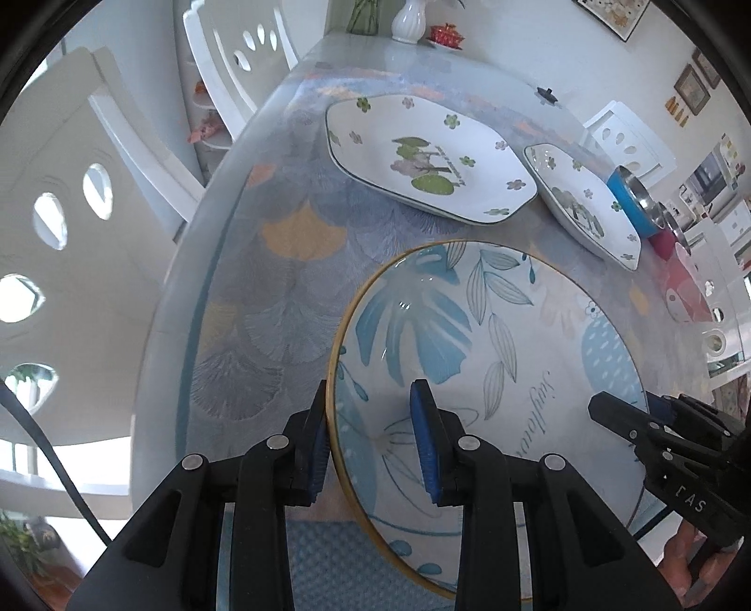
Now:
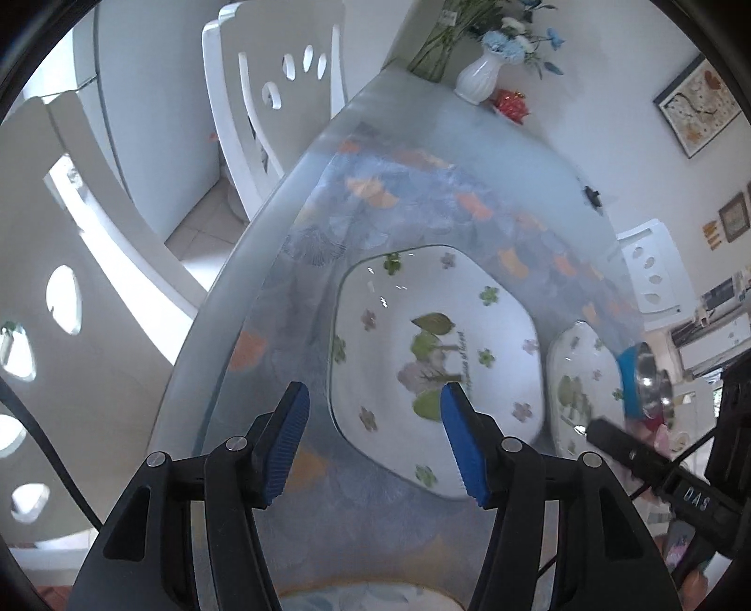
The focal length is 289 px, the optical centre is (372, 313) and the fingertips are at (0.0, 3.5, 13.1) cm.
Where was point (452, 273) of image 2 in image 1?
[414, 110]
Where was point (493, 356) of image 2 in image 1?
[472, 159]
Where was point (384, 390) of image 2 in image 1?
[382, 174]
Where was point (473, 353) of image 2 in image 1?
[454, 158]
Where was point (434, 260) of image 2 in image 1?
[397, 103]
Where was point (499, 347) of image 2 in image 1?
[475, 153]
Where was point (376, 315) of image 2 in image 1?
[360, 136]
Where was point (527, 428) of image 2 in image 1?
[522, 193]
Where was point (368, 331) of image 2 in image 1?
[357, 143]
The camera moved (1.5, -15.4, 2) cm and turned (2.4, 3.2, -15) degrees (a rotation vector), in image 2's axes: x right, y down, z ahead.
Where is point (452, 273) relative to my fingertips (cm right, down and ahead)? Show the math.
Same point in image 1: (414, 110)
Lens distortion: too large to triangulate
Depth ≈ 24.3 cm
Right of the camera ≈ 6.9 cm
Down from the camera ≈ -3.5 cm
From the fingertips = (right, down, depth) - fingertips = (6.9, -3.5, 24.3) - (0.0, 3.5, 13.1) = (6.9, -7.0, 11.2) cm
Between the fingers? no
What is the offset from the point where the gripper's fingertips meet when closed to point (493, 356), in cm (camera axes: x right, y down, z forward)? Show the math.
Same point in image 1: (472, 159)
Lens distortion: too large to triangulate
Depth ≈ 24.4 cm
Right of the camera ≈ 10.9 cm
Down from the camera ≈ 3.8 cm
From the fingertips = (right, down, depth) - fingertips = (10.9, 3.8, 24.4) - (0.0, 3.5, 13.1) = (10.9, 0.3, 11.3) cm
Between the fingers? no
